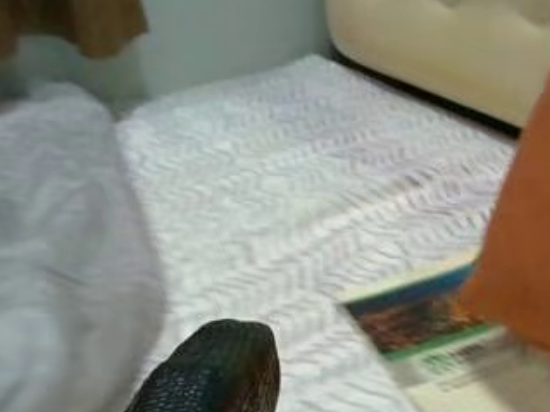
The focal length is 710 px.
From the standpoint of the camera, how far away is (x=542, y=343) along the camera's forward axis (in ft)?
1.432

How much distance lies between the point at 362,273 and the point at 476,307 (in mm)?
192

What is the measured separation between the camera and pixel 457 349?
547 mm

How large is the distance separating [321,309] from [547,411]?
217mm

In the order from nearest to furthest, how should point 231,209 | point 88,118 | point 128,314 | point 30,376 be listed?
point 30,376, point 128,314, point 231,209, point 88,118

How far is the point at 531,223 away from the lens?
1.492 feet

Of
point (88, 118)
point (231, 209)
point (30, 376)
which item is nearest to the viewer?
point (30, 376)

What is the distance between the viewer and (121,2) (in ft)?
3.218

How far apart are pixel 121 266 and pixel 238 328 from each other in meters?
0.589

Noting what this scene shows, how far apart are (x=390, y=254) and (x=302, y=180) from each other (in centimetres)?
19.6

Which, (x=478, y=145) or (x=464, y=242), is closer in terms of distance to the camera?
(x=464, y=242)

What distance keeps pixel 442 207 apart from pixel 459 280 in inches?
5.58

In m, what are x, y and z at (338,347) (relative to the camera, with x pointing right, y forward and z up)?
(0.052, 0.567, -0.116)

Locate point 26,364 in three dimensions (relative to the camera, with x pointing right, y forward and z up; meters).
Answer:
(-0.160, 0.473, -0.104)

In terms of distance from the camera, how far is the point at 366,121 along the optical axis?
985 millimetres

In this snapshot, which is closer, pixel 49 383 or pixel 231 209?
pixel 49 383

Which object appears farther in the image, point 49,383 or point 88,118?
point 88,118

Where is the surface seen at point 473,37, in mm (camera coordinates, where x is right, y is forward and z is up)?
(257, 908, 219)

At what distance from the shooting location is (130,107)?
1091 mm

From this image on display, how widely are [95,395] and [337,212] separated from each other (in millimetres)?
354

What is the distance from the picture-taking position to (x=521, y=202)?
18.24 inches

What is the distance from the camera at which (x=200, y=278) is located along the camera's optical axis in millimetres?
684

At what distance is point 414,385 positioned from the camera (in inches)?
20.32
